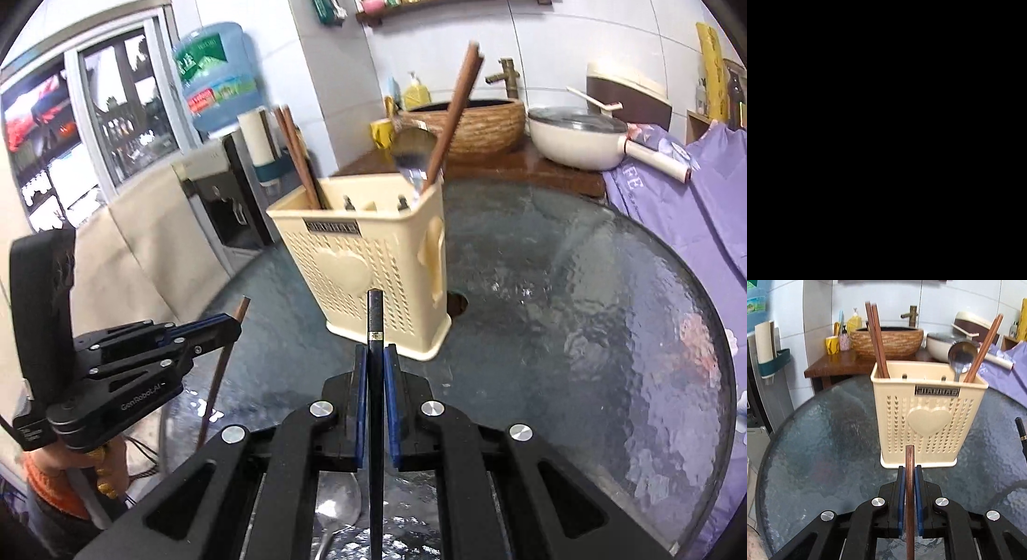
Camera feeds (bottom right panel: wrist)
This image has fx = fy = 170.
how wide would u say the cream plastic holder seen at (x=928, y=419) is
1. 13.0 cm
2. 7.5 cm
1
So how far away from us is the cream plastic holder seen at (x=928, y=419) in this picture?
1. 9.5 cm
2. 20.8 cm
2
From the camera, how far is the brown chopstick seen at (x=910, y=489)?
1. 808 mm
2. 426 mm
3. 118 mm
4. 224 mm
3
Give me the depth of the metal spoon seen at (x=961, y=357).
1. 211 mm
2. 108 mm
1
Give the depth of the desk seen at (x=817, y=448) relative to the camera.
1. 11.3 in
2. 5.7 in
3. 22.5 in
1
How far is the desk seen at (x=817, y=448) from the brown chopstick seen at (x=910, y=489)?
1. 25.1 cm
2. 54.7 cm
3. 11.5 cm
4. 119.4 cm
1
